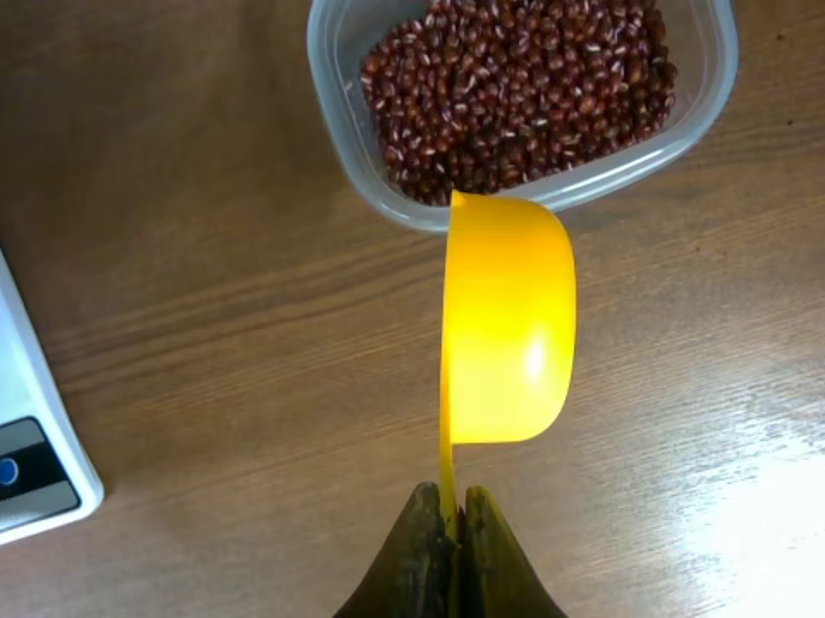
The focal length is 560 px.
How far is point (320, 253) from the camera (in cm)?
29.6
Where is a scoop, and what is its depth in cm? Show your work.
Pixel: (507, 320)
Edges: (443, 365), (570, 370)
Size in the image = √((570 − 443)² + (370 − 365)²) = 127 px
Actual size ≈ 2.4 cm
Distance = focal length × actual size ÷ size in the image = 560 × 2.4 ÷ 127 = 10.6 cm
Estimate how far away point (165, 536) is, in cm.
31.0
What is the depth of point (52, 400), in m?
0.29
